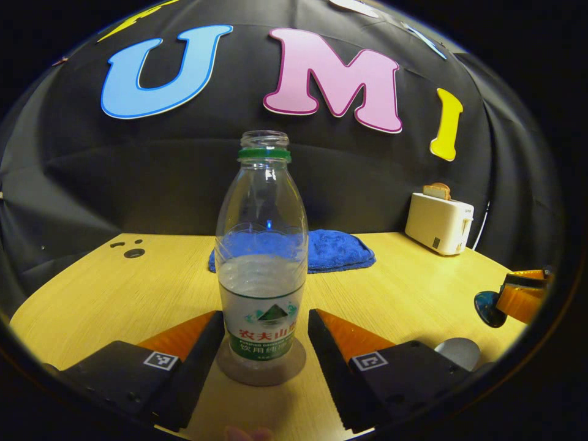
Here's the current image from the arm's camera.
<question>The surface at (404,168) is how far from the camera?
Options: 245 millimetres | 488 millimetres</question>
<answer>488 millimetres</answer>
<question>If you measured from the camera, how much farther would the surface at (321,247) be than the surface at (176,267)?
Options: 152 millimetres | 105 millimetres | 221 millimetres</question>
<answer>105 millimetres</answer>
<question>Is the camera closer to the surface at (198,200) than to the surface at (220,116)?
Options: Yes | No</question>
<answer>No</answer>
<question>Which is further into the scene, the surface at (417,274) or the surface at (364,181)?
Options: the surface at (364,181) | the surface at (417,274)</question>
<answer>the surface at (364,181)</answer>
